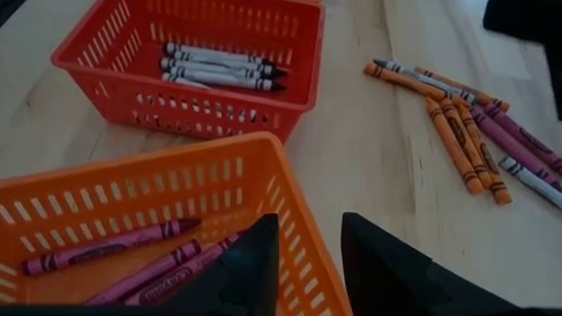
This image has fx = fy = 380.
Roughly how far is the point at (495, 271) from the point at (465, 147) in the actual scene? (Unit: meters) 0.094
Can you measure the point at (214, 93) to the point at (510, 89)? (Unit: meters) 0.277
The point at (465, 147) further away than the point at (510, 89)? nope
